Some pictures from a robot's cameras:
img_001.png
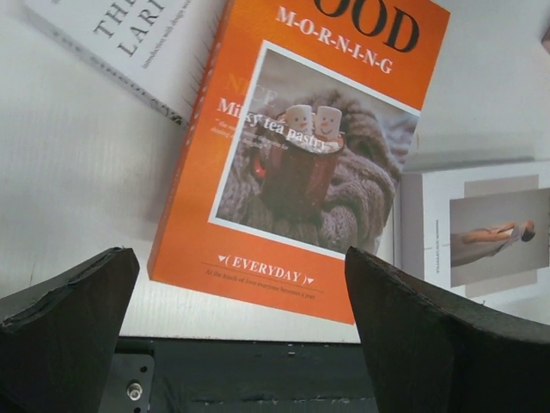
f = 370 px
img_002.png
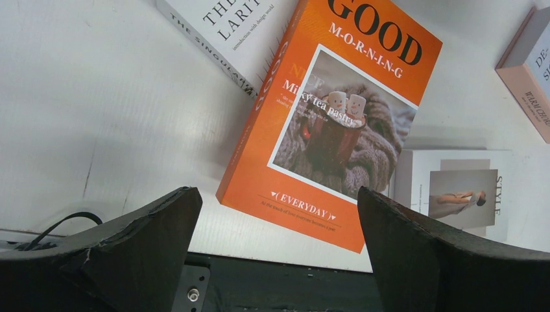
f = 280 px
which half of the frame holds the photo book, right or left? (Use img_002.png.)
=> right
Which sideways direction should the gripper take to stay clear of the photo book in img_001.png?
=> left
